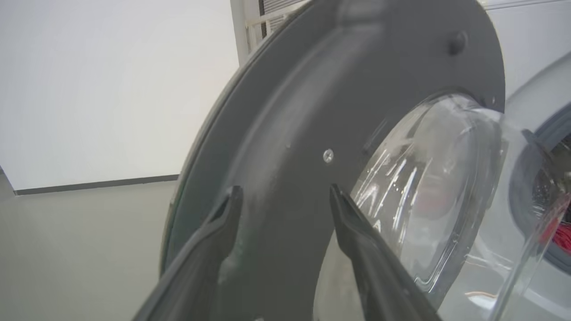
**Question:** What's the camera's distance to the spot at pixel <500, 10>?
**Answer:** 29.0 cm

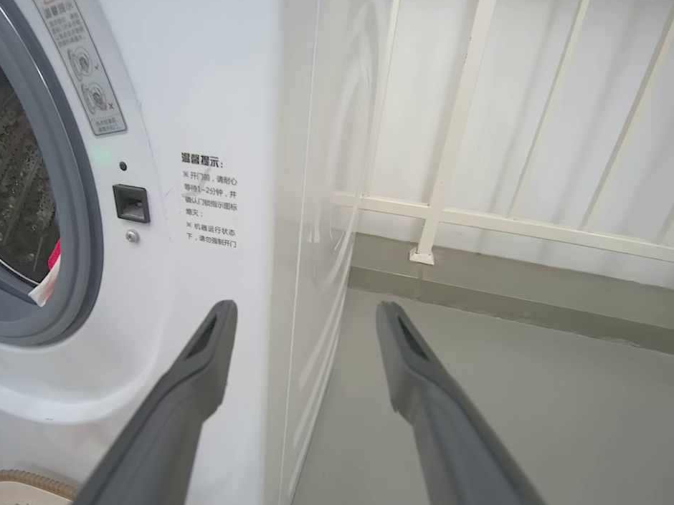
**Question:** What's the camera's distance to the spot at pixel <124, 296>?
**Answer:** 23.8 cm

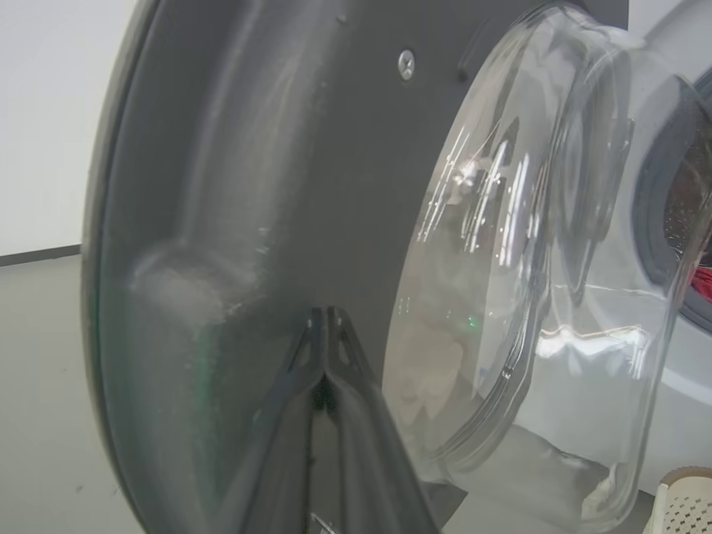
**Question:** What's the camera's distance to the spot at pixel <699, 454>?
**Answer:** 47.3 cm

